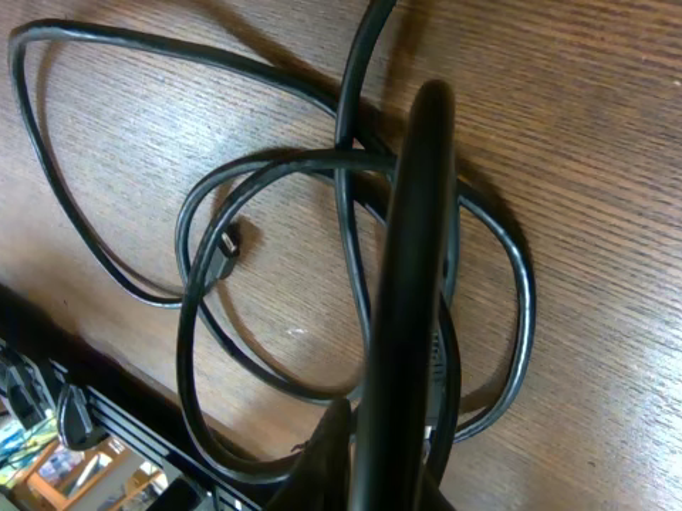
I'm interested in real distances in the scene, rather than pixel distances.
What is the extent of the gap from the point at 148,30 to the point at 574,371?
191 millimetres

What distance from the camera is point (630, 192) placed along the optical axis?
11.1 cm

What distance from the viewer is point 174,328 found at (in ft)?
0.91

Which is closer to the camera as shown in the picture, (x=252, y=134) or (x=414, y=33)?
(x=414, y=33)

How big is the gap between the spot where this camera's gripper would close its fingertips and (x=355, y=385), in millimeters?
117

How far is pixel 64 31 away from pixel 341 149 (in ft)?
0.45

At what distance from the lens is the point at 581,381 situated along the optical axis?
0.476ft

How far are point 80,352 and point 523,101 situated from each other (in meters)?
0.38

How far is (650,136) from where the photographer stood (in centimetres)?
10.4

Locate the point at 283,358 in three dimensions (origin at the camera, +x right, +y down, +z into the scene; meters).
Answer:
(-0.028, 0.051, 0.229)

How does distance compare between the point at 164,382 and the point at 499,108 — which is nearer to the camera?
the point at 499,108

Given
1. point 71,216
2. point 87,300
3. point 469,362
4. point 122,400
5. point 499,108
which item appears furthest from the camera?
point 122,400

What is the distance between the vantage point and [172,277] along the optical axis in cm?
24.8

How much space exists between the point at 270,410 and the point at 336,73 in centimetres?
19.2

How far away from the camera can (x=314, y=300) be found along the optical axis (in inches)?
7.71

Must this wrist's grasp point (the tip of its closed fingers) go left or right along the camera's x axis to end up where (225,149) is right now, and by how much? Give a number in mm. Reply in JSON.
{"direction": "left", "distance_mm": 50}

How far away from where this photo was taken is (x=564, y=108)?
11.1cm

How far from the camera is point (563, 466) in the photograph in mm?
167

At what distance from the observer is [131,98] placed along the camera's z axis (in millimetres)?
196

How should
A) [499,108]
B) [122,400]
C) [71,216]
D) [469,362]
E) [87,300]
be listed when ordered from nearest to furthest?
[499,108]
[469,362]
[71,216]
[87,300]
[122,400]

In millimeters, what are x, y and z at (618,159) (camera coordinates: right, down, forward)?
(69, -24, 109)

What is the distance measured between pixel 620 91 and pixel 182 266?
18.9cm

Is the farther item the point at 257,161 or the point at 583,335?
the point at 257,161

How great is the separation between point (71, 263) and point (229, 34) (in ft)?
0.72

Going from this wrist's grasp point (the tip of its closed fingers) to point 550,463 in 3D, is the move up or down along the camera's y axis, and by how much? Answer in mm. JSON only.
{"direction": "down", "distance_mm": 44}

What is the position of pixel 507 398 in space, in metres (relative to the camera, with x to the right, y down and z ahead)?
(0.058, 0.050, 0.157)

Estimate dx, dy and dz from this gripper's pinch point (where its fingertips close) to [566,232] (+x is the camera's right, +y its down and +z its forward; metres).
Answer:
(0.058, -0.041, 0.030)
